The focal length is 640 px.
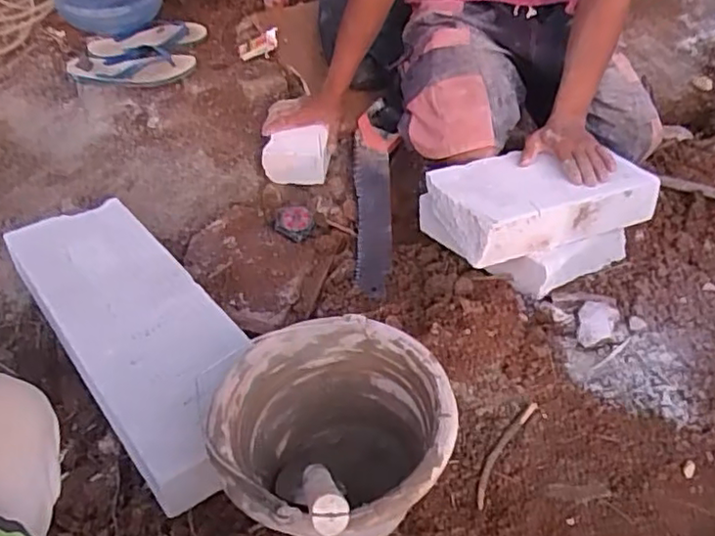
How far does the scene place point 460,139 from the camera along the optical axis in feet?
3.760

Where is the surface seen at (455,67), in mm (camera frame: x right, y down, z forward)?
(177, -363, 1172)

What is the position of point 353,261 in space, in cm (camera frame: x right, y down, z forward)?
(-0.8, -1.2, 118.4)

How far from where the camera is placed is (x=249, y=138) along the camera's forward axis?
1.420 metres

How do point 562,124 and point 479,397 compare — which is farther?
point 562,124

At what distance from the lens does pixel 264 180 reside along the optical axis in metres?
1.326

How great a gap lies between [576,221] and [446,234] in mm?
203

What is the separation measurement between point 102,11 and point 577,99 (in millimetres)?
1201

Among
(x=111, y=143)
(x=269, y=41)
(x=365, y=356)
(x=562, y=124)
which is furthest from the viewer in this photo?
(x=269, y=41)

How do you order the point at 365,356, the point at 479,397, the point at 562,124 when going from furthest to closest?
the point at 562,124
the point at 479,397
the point at 365,356

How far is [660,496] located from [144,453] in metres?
0.588

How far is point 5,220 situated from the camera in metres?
1.194

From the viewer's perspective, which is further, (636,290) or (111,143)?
(111,143)

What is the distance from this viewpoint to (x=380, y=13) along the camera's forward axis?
121.0 cm

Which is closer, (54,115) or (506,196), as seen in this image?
(506,196)

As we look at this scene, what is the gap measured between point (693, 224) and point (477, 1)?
1.880 ft

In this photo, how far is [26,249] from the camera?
3.368ft

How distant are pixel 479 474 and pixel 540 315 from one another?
29.5 cm

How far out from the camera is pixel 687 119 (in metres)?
1.556

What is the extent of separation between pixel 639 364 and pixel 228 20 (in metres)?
1.438

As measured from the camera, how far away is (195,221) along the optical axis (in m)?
1.270

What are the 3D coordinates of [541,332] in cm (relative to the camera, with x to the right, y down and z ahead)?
(26.8, 9.4, 94.8)

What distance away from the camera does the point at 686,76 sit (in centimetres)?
185.2
